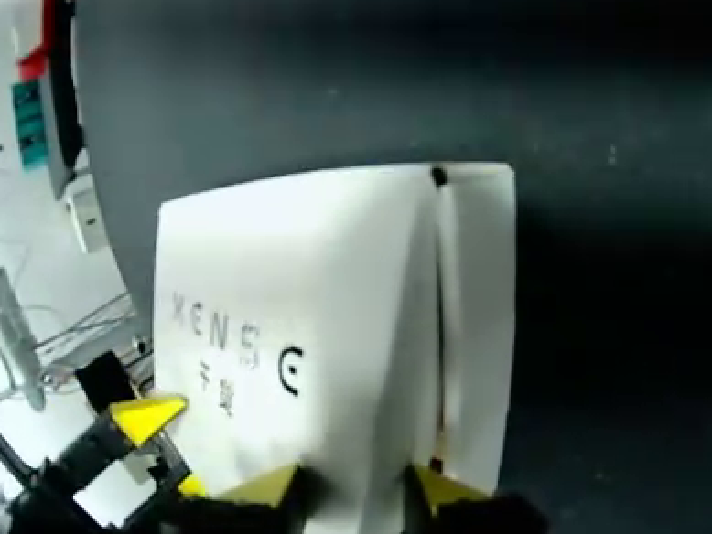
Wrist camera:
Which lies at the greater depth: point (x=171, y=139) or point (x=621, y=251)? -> Point (x=171, y=139) sits farther back.
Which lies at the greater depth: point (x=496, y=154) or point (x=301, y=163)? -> Point (x=301, y=163) sits farther back.
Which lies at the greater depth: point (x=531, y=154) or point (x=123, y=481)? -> Point (x=123, y=481) sits farther back.
